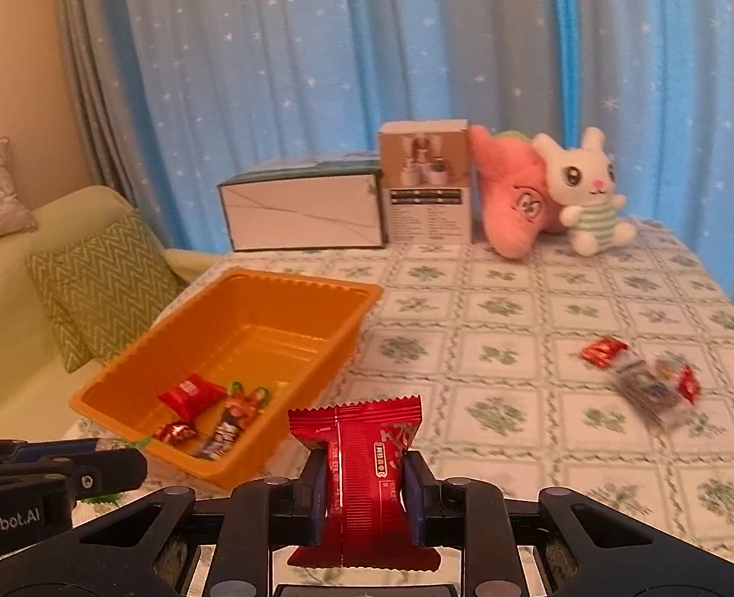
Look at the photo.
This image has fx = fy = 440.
What depth would a depth sensor at the camera report for the spot at pixel x=104, y=348?

1.115 m.

What depth would a depth sensor at the camera report for the spot at pixel x=540, y=21?

0.641 m.

What depth would a depth sensor at the camera report for the spot at pixel x=719, y=212?

0.697 m.

What depth would a depth sensor at the camera report for the spot at pixel x=591, y=330?

0.453 m.

What depth would a depth sensor at the camera report for the spot at pixel x=489, y=223?

0.643 m.

What depth would a depth sensor at the camera report for the spot at pixel x=383, y=144?

0.650 m.

